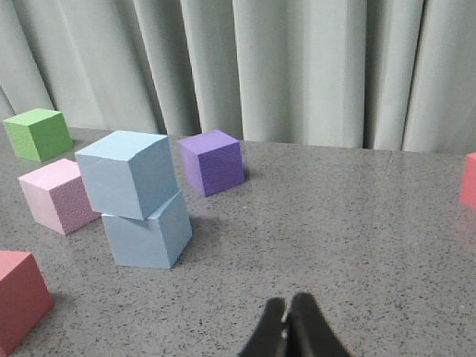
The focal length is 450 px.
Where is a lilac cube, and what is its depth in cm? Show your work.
Position in the image: (209, 154)
Endpoints: (183, 170), (241, 154)
Size in pixels = √((241 − 183)² + (170 − 154)²) = 60 px
Real size ≈ 8.0 cm
Depth = focal length × real size ÷ size in pixels = 450 × 8.0 ÷ 60 = 60.0 cm
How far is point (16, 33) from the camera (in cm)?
75.9
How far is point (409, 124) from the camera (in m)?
0.653
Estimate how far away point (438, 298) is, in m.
0.399
